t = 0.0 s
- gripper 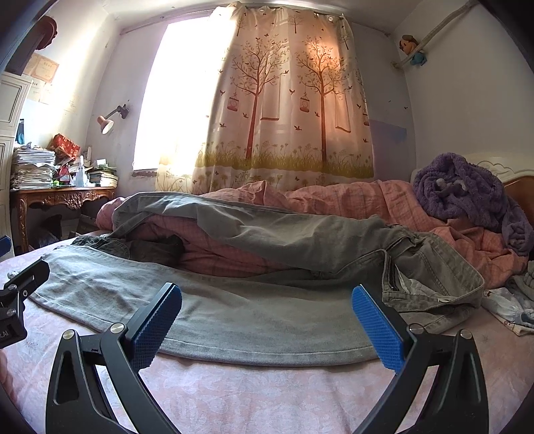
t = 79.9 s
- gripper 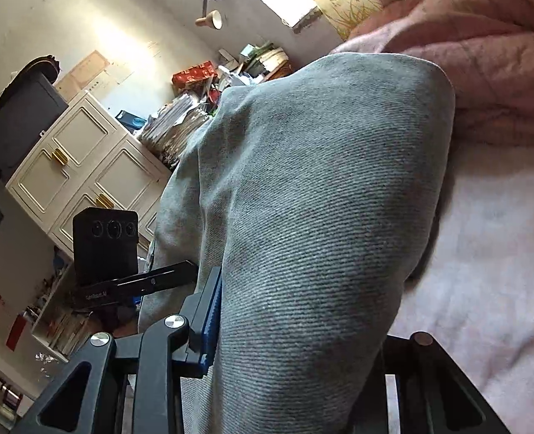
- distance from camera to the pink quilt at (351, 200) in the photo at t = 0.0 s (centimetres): 69.5
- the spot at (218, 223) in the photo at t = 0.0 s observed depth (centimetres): 41.9
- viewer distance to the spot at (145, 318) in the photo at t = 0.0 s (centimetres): 7.1
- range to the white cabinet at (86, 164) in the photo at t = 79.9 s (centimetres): 96.3
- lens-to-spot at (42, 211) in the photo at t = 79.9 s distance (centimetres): 85.0
